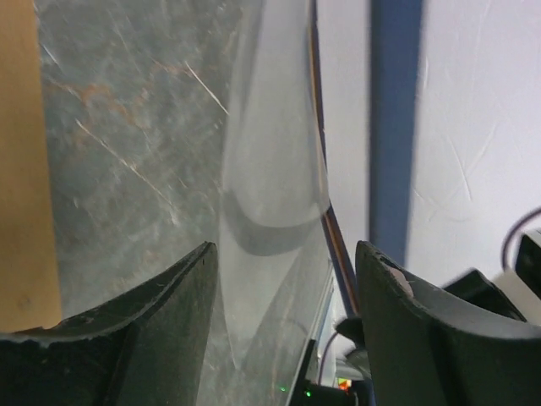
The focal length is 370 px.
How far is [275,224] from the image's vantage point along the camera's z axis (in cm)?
38.5

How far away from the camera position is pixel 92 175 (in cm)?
15.3

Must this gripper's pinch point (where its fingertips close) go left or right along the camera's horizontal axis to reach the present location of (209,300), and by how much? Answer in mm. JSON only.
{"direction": "left", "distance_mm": 27}

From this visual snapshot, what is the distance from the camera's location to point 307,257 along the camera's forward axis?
54.0cm

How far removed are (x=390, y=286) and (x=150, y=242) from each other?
135mm

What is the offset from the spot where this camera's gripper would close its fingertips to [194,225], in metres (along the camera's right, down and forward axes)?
(-0.053, -0.005, 0.083)

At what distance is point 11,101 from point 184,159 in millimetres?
106

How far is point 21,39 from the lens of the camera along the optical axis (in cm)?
11.8

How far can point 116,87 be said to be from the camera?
0.16m

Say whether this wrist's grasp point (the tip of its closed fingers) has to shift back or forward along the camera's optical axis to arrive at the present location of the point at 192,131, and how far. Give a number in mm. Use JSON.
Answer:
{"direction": "forward", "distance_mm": 75}

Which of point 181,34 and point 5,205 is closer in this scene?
point 5,205

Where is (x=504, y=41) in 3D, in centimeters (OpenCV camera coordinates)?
(34.4, -23.7, 51.6)

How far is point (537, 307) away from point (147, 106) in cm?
28.8

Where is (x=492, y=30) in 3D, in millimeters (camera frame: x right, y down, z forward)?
(325, -254, 515)

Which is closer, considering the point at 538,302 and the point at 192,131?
the point at 192,131

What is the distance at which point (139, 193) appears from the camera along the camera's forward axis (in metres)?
0.18

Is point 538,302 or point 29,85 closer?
point 29,85

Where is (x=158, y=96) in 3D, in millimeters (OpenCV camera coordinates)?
(-58, -55, 192)

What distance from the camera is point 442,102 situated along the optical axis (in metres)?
0.57

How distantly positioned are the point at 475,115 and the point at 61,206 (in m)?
0.60

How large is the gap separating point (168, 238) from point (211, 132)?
0.264 ft

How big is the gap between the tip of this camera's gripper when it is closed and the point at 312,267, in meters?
0.44

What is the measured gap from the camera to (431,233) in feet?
2.18

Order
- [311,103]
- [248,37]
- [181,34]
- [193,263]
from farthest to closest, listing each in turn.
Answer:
[311,103], [248,37], [181,34], [193,263]

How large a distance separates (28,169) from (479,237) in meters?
0.69

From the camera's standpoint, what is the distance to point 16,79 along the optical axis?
117mm

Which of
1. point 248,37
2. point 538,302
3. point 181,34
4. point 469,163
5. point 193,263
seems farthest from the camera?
point 469,163
